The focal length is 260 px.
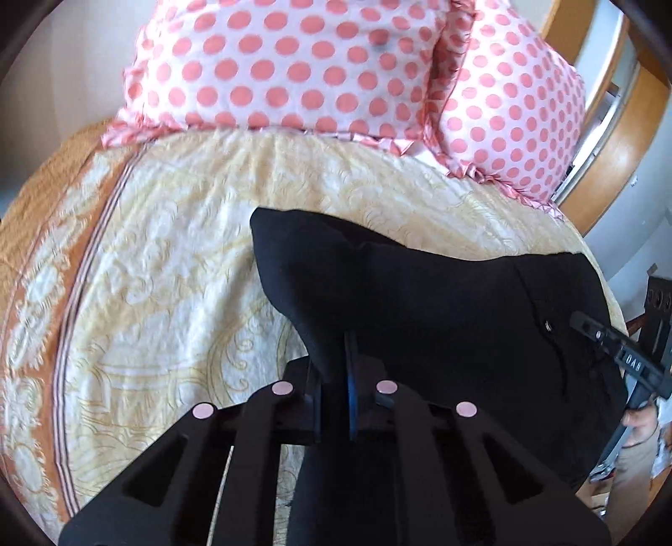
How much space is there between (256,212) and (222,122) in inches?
7.08

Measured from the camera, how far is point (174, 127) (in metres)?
0.243

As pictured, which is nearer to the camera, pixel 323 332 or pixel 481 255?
pixel 323 332

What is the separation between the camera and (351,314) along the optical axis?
5.47 inches

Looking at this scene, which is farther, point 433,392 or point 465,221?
point 465,221

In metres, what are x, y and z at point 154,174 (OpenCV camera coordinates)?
(-0.175, -0.098, 0.193)

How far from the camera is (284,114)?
26.4 cm

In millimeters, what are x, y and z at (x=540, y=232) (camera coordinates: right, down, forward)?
(362, -75, 348)

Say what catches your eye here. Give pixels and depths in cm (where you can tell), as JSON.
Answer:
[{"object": "wooden headboard", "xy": [629, 143]}, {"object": "black pants", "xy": [420, 303], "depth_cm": 16.0}]

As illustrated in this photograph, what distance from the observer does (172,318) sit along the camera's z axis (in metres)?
0.131

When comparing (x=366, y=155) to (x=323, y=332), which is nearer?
(x=323, y=332)

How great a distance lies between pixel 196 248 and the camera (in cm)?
16.2

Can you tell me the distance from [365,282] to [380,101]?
263 millimetres

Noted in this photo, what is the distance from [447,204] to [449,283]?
0.151 metres

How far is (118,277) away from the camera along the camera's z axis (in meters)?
0.132

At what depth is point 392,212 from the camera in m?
0.235

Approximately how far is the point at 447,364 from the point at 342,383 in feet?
0.279

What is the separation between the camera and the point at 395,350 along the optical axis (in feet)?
0.464
